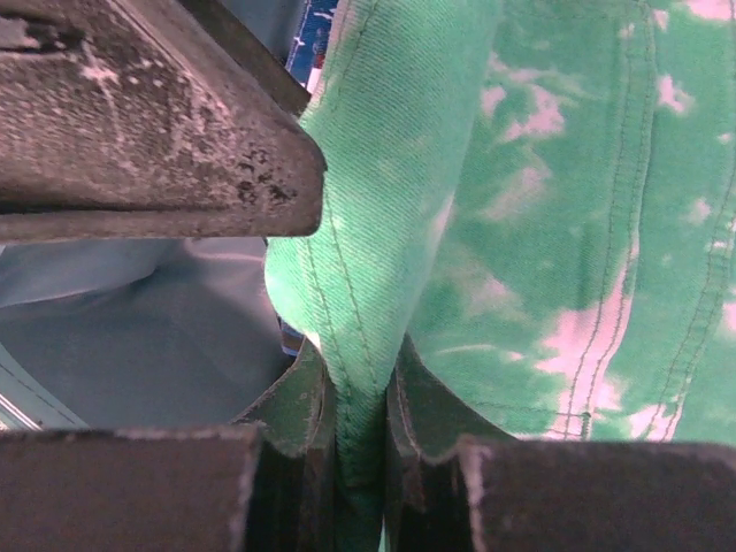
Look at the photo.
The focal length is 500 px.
Which of these two is further from the camera: pixel (179,393), pixel (500,220)?
A. pixel (500,220) B. pixel (179,393)
B
pixel (401,298) vs the green garment at (567,207), which is further away
A. pixel (401,298) B. the green garment at (567,207)
B
Estimate the distance between the camera and pixel (137,451).
A. 0.03 metres B. 0.01 metres C. 0.02 metres
A
